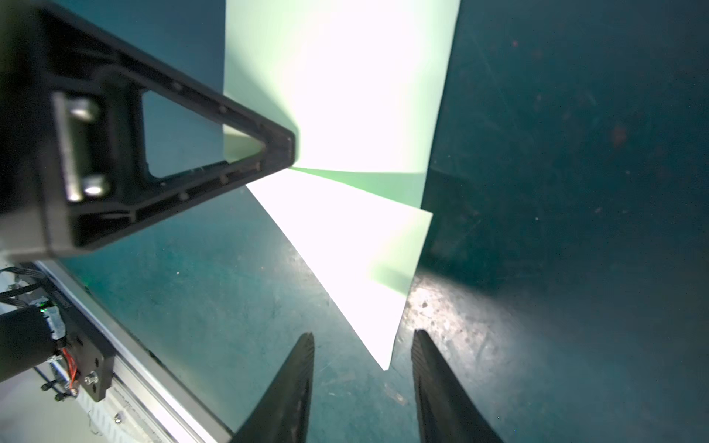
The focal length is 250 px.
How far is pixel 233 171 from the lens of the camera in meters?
0.11

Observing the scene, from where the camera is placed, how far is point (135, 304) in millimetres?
241

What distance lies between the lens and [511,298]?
0.12m

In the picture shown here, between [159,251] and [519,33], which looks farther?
[159,251]

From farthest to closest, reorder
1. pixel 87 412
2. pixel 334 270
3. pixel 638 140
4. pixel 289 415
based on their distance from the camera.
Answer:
pixel 87 412 → pixel 334 270 → pixel 638 140 → pixel 289 415

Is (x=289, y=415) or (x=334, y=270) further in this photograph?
(x=334, y=270)

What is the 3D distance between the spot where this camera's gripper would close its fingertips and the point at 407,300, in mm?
53

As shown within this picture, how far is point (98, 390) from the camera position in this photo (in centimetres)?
26.8

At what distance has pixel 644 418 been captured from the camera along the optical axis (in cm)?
10.6

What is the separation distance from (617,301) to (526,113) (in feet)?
0.28

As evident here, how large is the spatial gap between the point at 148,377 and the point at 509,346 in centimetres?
32.2

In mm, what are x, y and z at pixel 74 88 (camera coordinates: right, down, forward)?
(-85, -33, 75)

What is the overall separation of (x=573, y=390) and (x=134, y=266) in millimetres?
333

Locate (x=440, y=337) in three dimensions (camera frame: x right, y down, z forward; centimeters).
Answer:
(4.5, 6.7, 13.4)

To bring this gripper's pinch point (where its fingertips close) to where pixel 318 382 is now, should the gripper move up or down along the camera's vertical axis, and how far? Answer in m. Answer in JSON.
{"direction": "down", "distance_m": 0.062}

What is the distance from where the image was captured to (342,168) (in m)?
0.14

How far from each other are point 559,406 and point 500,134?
123 millimetres

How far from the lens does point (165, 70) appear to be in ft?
0.32

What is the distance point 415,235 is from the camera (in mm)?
132

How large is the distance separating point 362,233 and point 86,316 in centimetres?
35.2

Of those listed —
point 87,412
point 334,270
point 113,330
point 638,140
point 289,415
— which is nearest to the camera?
point 289,415

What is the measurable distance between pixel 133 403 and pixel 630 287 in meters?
0.42

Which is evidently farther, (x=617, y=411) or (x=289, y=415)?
(x=617, y=411)

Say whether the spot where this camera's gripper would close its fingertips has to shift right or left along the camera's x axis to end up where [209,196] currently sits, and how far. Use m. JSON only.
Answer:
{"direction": "left", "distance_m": 0.067}

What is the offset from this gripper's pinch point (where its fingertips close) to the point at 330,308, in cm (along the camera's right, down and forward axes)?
(-1.5, 1.1, 6.3)

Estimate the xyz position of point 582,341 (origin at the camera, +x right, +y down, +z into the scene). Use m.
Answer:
(0.101, 0.057, 0.111)

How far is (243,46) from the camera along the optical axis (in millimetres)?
149
